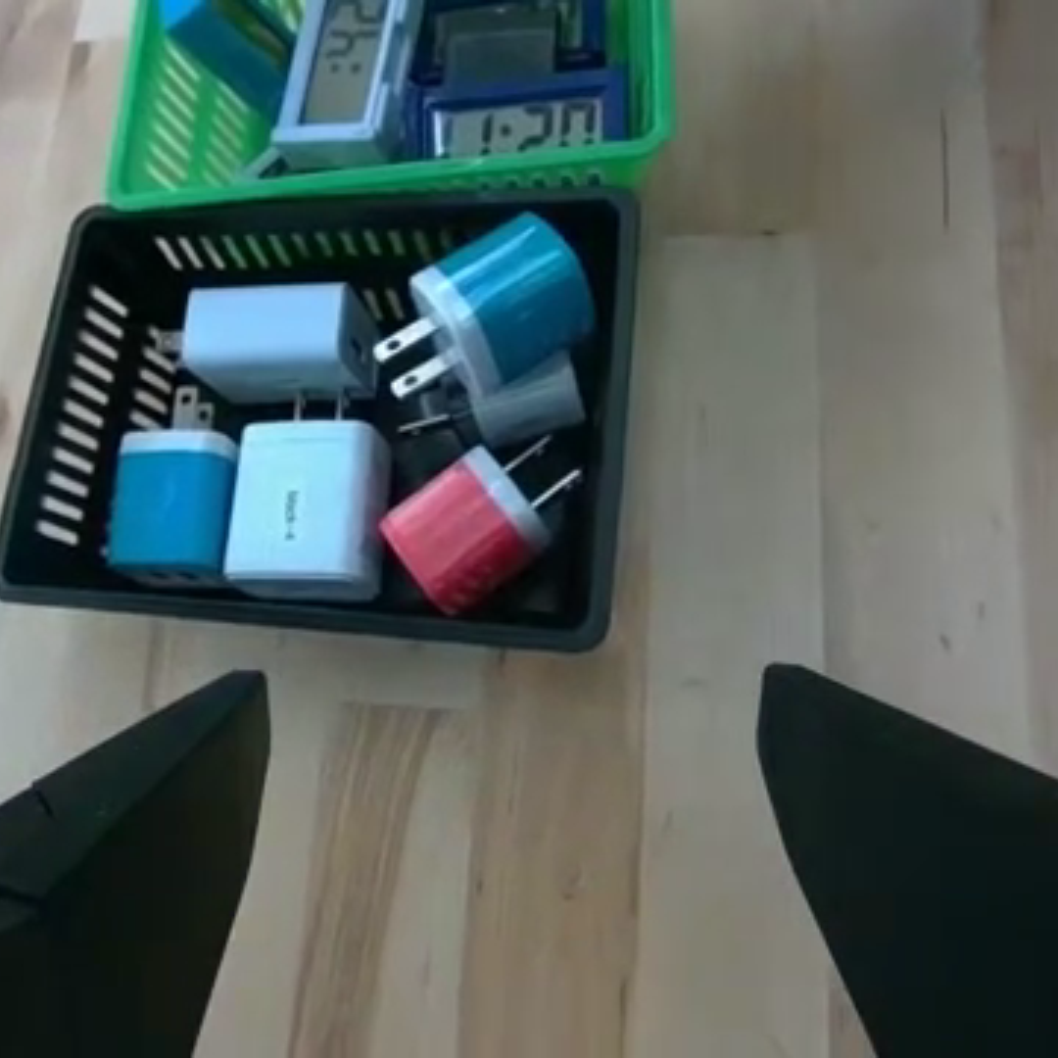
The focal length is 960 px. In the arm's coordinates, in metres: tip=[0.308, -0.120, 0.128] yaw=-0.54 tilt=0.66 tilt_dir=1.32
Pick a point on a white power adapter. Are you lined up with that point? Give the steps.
White power adapter: at (277, 342)
Spot straight below the gripper: (595, 760)
Gap right in the image ≈ -0.077 m
Gap up in the image ≈ 0.110 m
Image right, in the arm's axes = (cos(yaw), sin(yaw)) = (cos(-0.54), sin(-0.54)) = (0.858, -0.514)
Image up, in the arm's axes = (-sin(yaw), cos(yaw)) = (0.514, 0.858)
Move = gap right × image right + gap up × image up = -0.077 × (0.858, -0.514) + 0.110 × (0.514, 0.858) = (-0.010, 0.134) m
Goal = tip + move = (0.308, -0.120) + (-0.010, 0.134) = (0.298, 0.014) m
Length of the move = √((-0.010)² + 0.134²) = 0.134 m
Lined up (within 0.02 m)? 0.134 ≥ 0.02, so no
